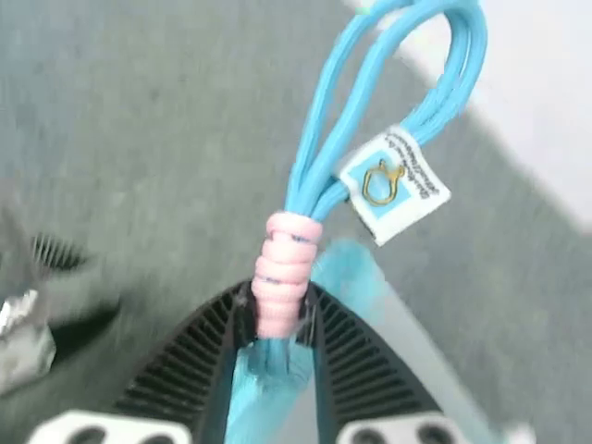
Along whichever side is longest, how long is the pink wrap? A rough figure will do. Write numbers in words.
Four centimetres
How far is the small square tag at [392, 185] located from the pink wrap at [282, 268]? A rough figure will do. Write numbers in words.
Four centimetres
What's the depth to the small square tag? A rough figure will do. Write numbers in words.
Twelve centimetres
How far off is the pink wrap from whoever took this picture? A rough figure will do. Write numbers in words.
Twelve centimetres
